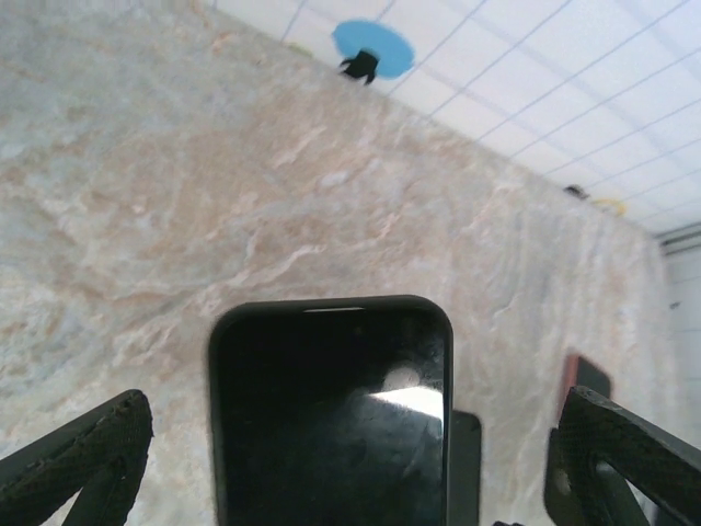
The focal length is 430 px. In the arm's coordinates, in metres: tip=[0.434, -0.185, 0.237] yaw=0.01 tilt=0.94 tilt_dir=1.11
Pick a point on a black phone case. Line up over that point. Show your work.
Black phone case: pixel (213, 362)
Going straight down, the gripper lands at: (291, 412)
Offset right in the picture ≈ -0.023 m
Offset up in the picture ≈ 0.013 m
Picture right, in the arm's axes = (cos(yaw), sin(yaw)) = (cos(0.01), sin(0.01)) = (1.000, 0.010)
Picture up, in the arm's axes = (-sin(yaw), cos(yaw)) = (-0.010, 1.000)
Move = offset right × picture right + offset up × picture up = -0.023 × (1.000, 0.010) + 0.013 × (-0.010, 1.000) = (-0.023, 0.013) m
Goal = tip + move = (0.434, -0.185) + (-0.023, 0.013) = (0.411, -0.172) m
Length of the move = √((-0.023)² + 0.013²) = 0.026 m
Lined up to begin with (within 0.02 m)? 0.026 ≥ 0.02, so no
